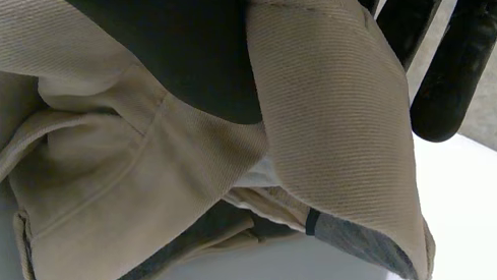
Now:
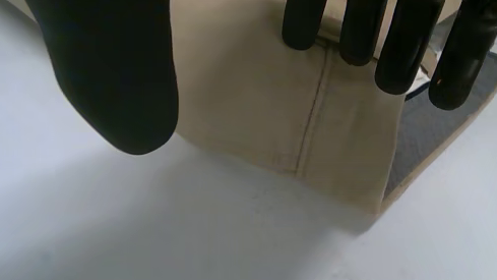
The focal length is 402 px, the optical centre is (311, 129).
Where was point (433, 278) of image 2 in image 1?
out of view
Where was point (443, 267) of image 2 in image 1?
out of view
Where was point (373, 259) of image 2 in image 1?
out of view
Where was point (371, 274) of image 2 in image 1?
out of view
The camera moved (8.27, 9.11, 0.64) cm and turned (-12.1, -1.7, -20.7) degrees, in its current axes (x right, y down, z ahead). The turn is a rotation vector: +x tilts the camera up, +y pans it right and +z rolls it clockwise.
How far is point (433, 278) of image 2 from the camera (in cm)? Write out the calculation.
Match in image 1: out of view, so can't triangulate
Estimated depth ≈ 33.3 cm
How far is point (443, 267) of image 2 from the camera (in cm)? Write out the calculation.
Match in image 1: out of view, so can't triangulate
Estimated depth ≈ 34.4 cm
